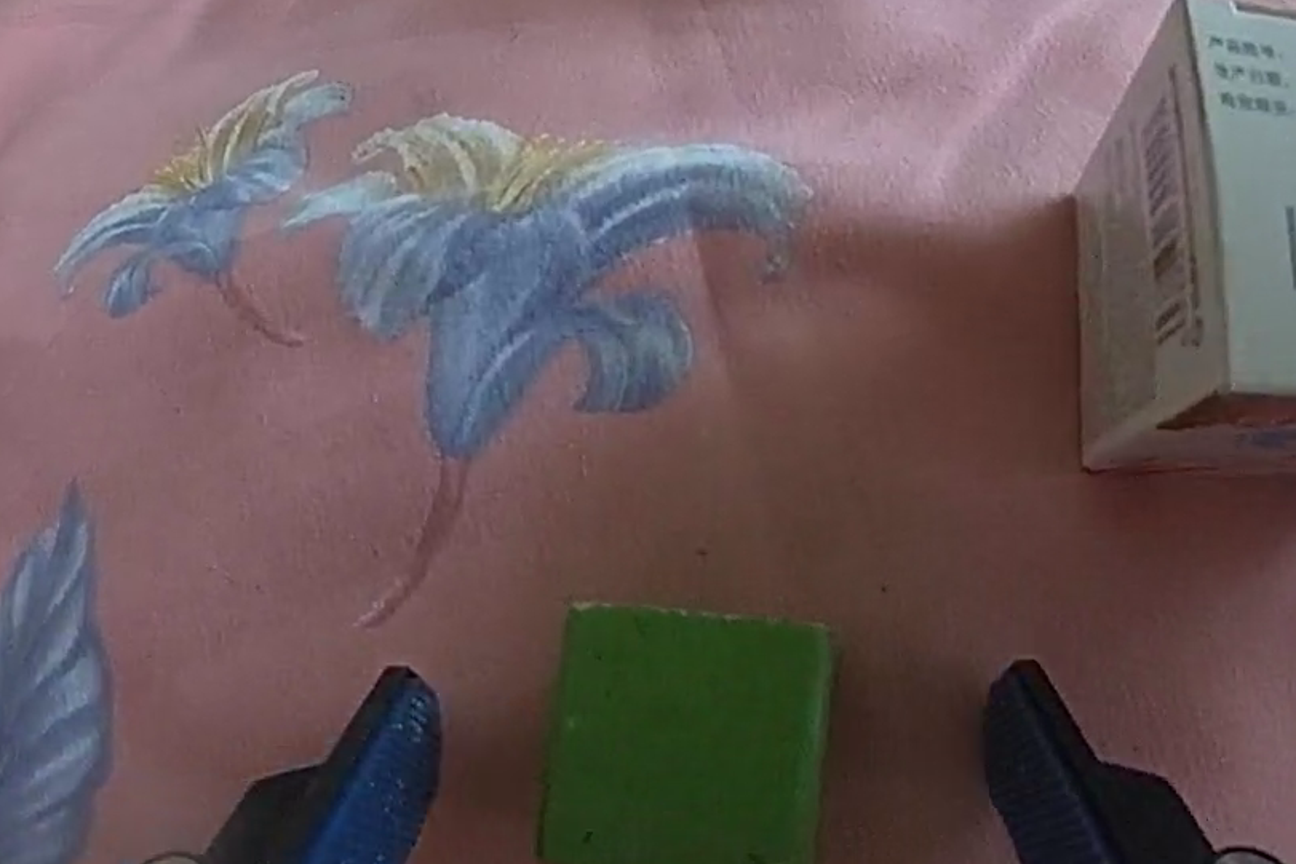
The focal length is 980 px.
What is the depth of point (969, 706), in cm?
11.7
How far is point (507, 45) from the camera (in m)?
0.165
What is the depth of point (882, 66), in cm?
15.4
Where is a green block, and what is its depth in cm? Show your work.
Location: (684, 757)
Opposite edges: (545, 735), (823, 763)
Apparent size = √((823 - 545)² + (763 - 735)²) = 279 px
True size ≈ 2.9 cm
Depth = focal length · true size / apparent size = 980 · 2.9 / 279 = 10.2 cm
